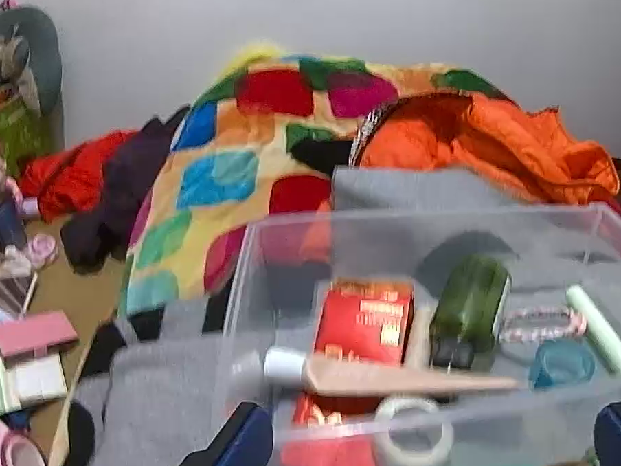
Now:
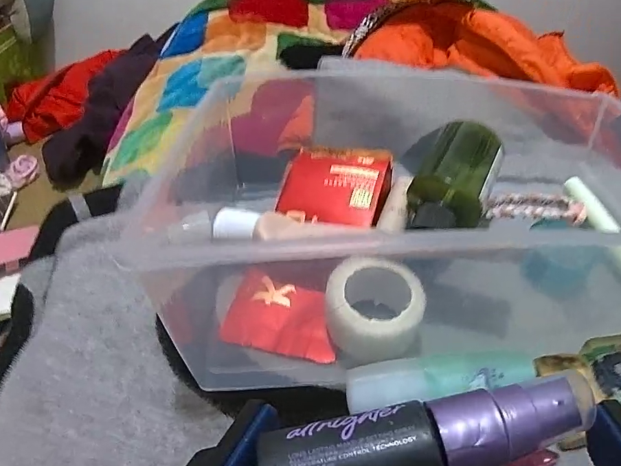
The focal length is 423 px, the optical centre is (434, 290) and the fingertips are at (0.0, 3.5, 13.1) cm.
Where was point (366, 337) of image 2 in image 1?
out of view
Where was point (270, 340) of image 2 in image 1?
out of view
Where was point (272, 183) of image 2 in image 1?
[305, 310]
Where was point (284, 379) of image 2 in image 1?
out of view
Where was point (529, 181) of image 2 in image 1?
[535, 291]
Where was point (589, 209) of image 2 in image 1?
[588, 318]
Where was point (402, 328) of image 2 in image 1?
[436, 458]
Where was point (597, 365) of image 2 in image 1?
out of view
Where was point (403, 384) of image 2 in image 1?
out of view
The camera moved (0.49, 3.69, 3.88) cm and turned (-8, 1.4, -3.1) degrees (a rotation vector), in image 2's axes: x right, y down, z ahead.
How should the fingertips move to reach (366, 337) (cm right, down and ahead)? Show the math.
In image 1: out of view, so can't triangulate
Estimated depth ≈ 14.2 cm
Right of the camera = (x − centre x) × depth ÷ focal length = (366 − 434) × 14.2 ÷ 423 = -2.3 cm
Down from the camera = (y − centre y) × depth ÷ focal length = (337 − 290) × 14.2 ÷ 423 = 1.6 cm
Offset = (right, down, depth) − fingertips = (-2.3, 1.6, 14.2) − (0.0, 3.5, 13.1) = (-2.3, -1.9, 1.1) cm
If I closed now, would that point be between the fingertips? no
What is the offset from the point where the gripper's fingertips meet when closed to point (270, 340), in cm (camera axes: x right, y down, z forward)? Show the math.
In image 1: out of view, so can't triangulate
Estimated depth ≈ 13.4 cm
Right of the camera ≈ -5.5 cm
Down from the camera ≈ 1.7 cm
Offset = (right, down, depth) − fingertips = (-5.5, 1.7, 13.4) − (0.0, 3.5, 13.1) = (-5.5, -1.8, 0.3) cm
If I closed now, would that point be between the fingertips? no
